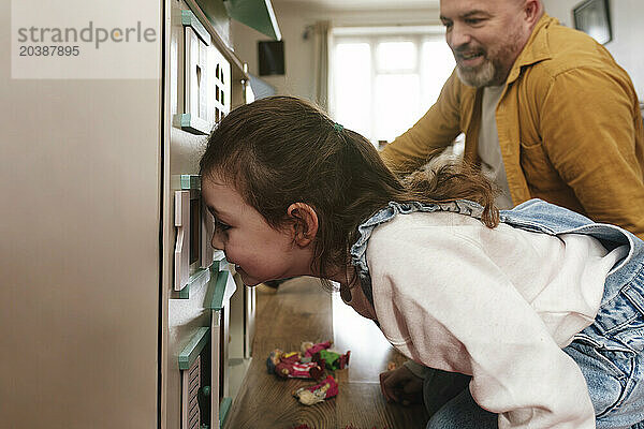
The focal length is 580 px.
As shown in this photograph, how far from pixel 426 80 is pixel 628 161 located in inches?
175

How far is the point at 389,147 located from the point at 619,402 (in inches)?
47.3

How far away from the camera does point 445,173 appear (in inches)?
36.3

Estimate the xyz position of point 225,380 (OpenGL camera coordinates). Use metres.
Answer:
(-0.19, -0.34, -1.18)

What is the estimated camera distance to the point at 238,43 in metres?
5.24

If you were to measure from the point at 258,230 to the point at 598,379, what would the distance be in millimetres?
516

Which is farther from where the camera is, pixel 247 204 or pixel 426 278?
pixel 247 204

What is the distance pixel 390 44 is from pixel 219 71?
4.79 metres

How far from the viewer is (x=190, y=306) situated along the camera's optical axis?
0.88 m

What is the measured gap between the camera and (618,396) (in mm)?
772

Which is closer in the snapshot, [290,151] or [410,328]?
[410,328]

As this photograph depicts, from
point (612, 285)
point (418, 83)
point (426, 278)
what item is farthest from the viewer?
point (418, 83)

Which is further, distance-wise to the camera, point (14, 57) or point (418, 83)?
point (418, 83)

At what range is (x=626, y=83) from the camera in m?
1.40

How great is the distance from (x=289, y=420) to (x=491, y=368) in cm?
64

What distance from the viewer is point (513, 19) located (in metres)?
1.57

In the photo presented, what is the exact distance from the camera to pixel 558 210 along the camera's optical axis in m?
1.00

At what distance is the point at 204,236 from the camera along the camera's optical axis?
951mm

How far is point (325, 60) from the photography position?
5457 mm

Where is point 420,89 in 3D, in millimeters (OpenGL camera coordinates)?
(947, 1206, -5602)

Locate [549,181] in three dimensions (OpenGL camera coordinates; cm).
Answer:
(58, 8, -149)

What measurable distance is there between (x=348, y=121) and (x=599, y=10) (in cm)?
245

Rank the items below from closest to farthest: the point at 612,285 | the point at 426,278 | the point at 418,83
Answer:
the point at 426,278 → the point at 612,285 → the point at 418,83
